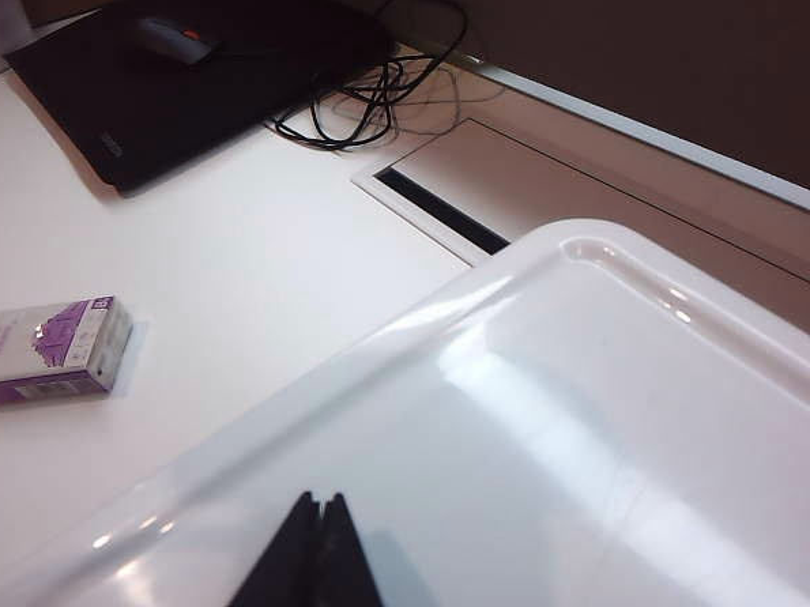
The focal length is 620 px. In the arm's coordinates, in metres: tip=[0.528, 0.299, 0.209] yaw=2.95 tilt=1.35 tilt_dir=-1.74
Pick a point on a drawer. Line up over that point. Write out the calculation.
Drawer: pixel (594, 418)
Where the gripper would land: below the picture
Error right in the picture ≈ 0.075 m
Error up in the picture ≈ 0.098 m
Picture right, in the arm's axes = (cos(yaw), sin(yaw)) = (cos(2.95), sin(2.95)) = (-0.982, 0.190)
Picture up, in the arm's axes = (-sin(yaw), cos(yaw)) = (-0.190, -0.982)
Move = error right × picture right + error up × picture up = 0.075 × (-0.982, 0.190) + 0.098 × (-0.190, -0.982) = (-0.092, -0.082) m
Goal = tip + move = (0.528, 0.299) + (-0.092, -0.082) = (0.436, 0.217) m
Distance to move = √((-0.092)² + (-0.082)²) = 0.123 m
Lined up to begin with (within 0.02 m)? 0.123 ≥ 0.02, so no
